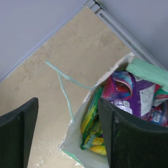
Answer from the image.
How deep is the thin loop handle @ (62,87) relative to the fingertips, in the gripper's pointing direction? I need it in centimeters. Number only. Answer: 21.2
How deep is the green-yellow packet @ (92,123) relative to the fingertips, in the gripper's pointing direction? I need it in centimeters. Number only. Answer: 4.1
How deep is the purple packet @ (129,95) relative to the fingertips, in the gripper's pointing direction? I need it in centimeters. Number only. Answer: 6.0
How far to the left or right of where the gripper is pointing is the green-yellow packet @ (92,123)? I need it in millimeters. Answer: 51 to the right
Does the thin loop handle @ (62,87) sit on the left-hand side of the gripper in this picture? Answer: yep
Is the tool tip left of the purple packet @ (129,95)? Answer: yep
